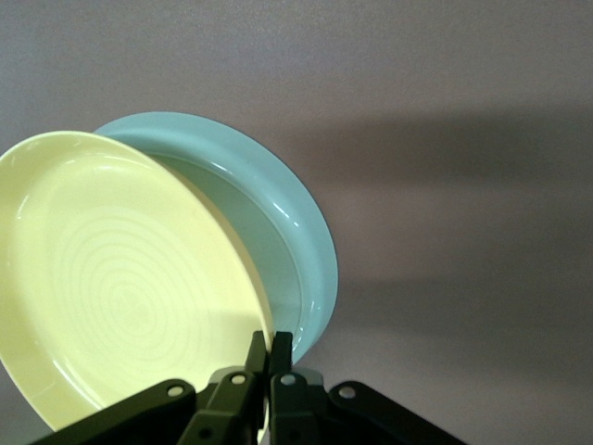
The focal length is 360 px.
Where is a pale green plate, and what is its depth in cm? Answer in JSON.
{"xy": [288, 223], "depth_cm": 18.0}
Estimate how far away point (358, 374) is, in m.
0.23
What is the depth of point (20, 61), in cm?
19.6
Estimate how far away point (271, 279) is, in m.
0.19
